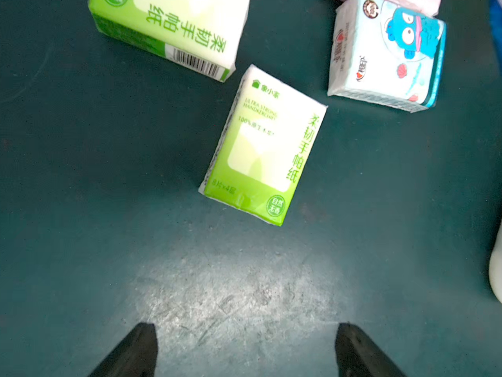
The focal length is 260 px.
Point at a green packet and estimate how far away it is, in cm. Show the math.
Position in the image: (273, 122)
Endpoints: (239, 209), (287, 85)
Size in pixels = sqrt((287 - 239)^2 + (209 - 85)^2) = 133 px
Real size: about 7.0 cm
Distance = focal length * real size / size in pixels = 260 * 7.0 / 133 = 13.7 cm
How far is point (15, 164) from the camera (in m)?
0.143
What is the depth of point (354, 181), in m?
0.192
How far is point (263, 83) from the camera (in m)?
0.145
